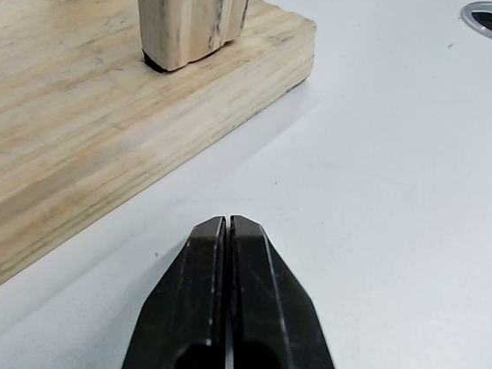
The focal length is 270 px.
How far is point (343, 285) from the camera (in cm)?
9.1
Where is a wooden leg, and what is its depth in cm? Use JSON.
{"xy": [190, 18], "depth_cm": 9.7}
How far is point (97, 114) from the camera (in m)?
0.097
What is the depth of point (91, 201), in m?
0.099
